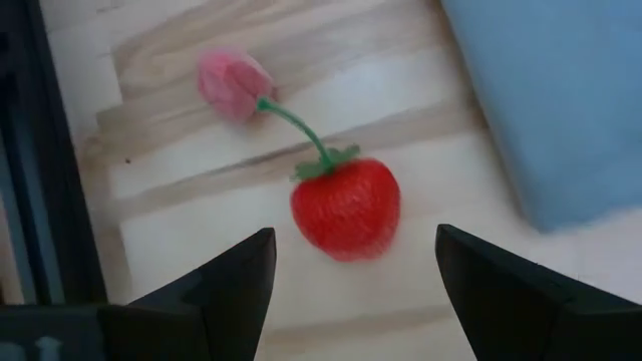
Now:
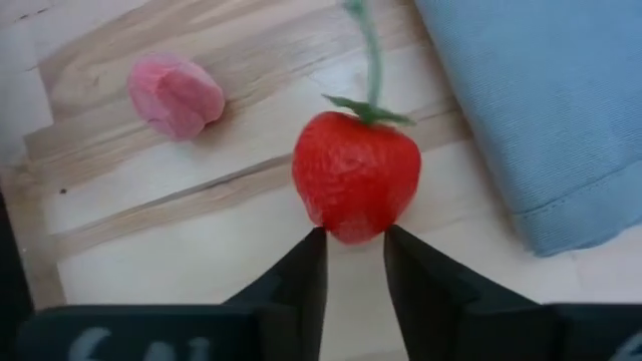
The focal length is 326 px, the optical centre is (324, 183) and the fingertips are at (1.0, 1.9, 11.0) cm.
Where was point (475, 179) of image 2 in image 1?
[488, 166]
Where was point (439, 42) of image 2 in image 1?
[463, 45]
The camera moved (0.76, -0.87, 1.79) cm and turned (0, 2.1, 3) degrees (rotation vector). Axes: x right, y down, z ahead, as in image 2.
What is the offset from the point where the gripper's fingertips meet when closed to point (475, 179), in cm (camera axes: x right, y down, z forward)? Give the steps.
Same point in image 1: (488, 166)
Lens distortion: small
Without the rotation = (488, 166) rotated by (0, -2.1, -3) degrees = (472, 158)
Disparity in y = 158 − 179 = -21 px
Pixels from centre = 158 − 183 = -25 px
Depth = (focal length × move down − pixels from centre × move ahead) ÷ disparity = (326 × (-0.87) − (-25) × 1.79) ÷ (-21) = (-283.62 − (-44.75)) ÷ (-21) = -238.87 ÷ (-21) = 11.4 cm
Right of the camera = (x − centre x) × depth ÷ focal length = (475 − 324) × 11.4 ÷ 326 = 5.3 cm
Down from the camera = (y − centre y) × depth ÷ focal length = (179 − 183) × 11.4 ÷ 326 = -0.1 cm
Offset = (right, down, depth) − fingertips = (5.3, -0.1, 11.4) − (1.0, 1.9, 11.0) = (4.3, -2.0, 0.4) cm
If I closed now, would that point be between the fingertips? maybe
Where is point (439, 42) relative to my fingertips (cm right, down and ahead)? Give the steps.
Same point in image 1: (463, 45)
Lens distortion: small
Without the rotation = (463, 45) rotated by (0, -2.1, -3) degrees = (442, 40)
Disparity in x = 442 − 439 = 3 px, too small to triangulate
Depth ≈ 10.7 cm
Right of the camera = (x − centre x) × depth ÷ focal length = (439 − 324) × 10.7 ÷ 326 = 3.8 cm
Down from the camera = (y − centre y) × depth ÷ focal length = (42 − 183) × 10.7 ÷ 326 = -4.6 cm
Offset = (right, down, depth) − fingertips = (3.8, -4.6, 10.7) − (1.0, 1.9, 11.0) = (2.8, -6.5, -0.3) cm
If I closed now, would that point be between the fingertips? no
